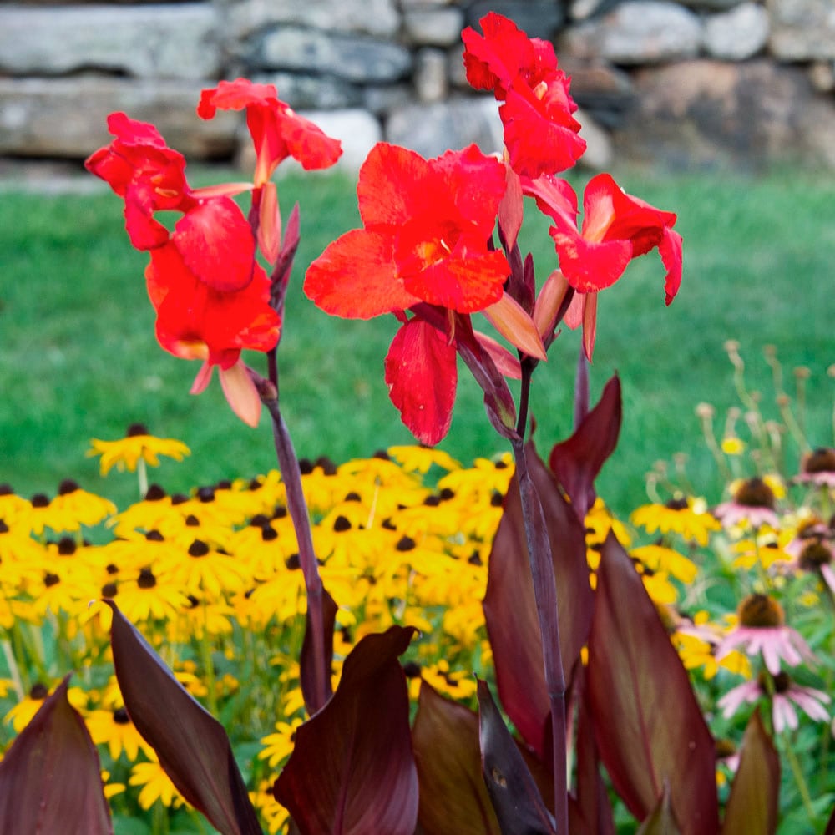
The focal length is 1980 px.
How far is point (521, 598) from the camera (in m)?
1.422
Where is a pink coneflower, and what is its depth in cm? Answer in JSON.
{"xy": [779, 700], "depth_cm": 164.9}
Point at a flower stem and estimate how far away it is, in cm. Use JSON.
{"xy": [302, 538], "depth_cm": 123.6}
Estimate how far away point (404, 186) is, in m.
1.061
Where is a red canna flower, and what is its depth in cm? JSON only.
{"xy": [193, 260], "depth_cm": 110.2}
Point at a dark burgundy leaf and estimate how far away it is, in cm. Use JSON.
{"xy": [521, 605], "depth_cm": 142.5}
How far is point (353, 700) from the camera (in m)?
1.184
